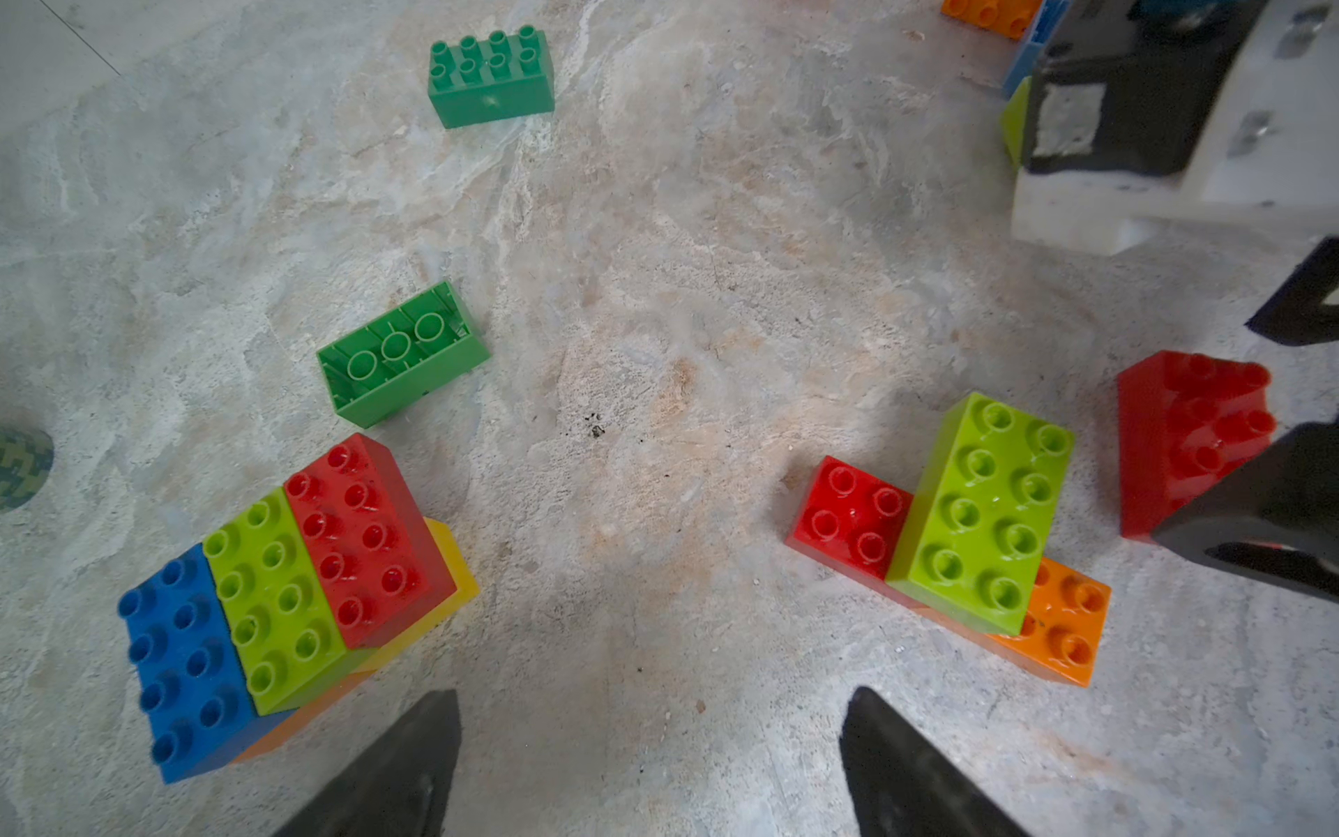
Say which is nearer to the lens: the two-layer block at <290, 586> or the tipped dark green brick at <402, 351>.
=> the two-layer block
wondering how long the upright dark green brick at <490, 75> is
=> roughly 6.4 cm
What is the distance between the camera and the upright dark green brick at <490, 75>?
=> roughly 24.3 cm
